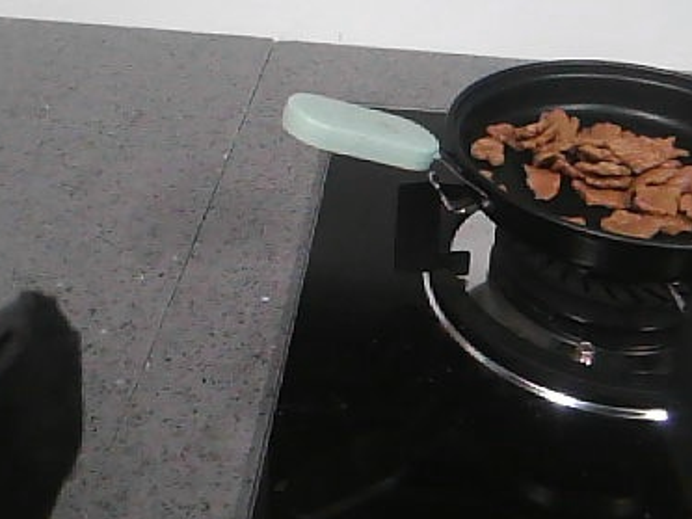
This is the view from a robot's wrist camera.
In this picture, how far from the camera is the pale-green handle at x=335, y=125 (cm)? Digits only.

34.2

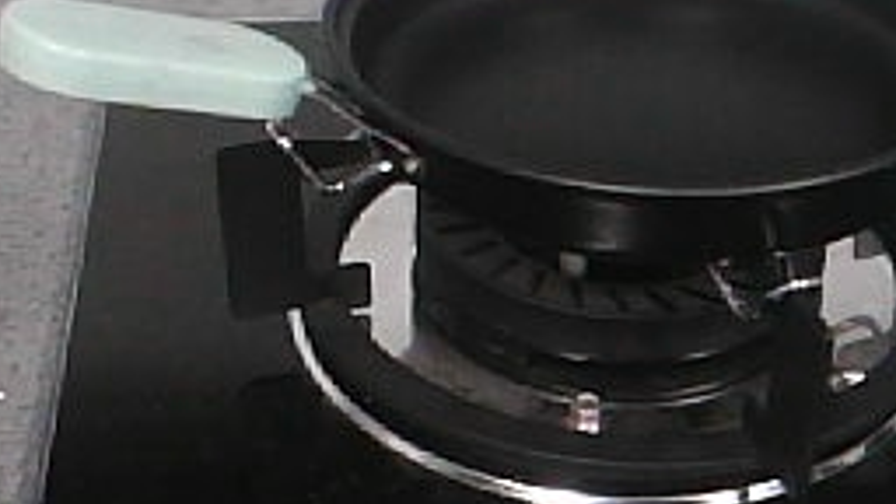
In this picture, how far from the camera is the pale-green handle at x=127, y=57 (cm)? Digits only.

34.4

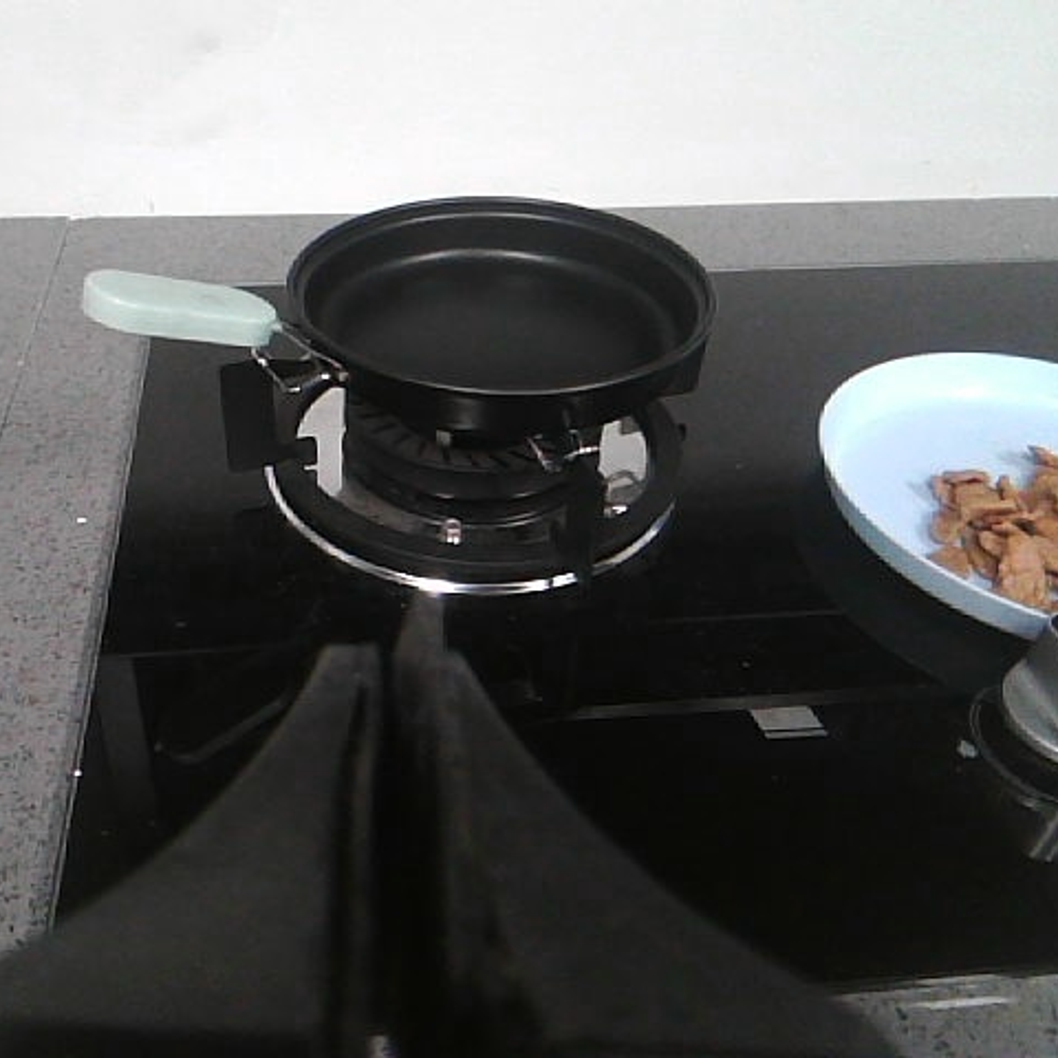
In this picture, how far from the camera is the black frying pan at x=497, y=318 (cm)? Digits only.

46.3

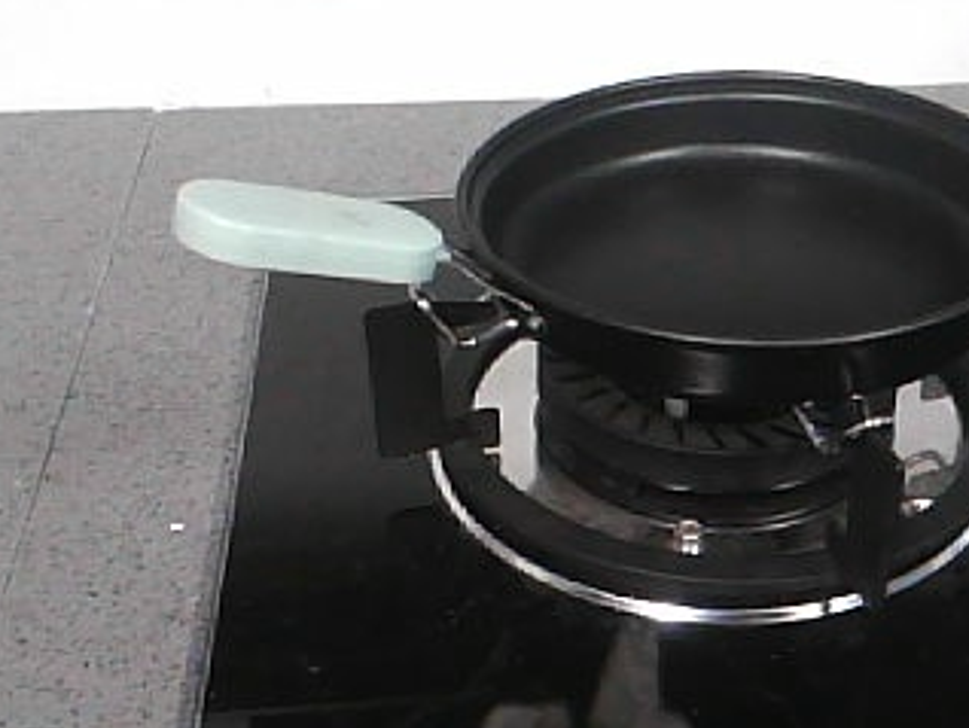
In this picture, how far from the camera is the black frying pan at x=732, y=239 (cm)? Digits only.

46.3

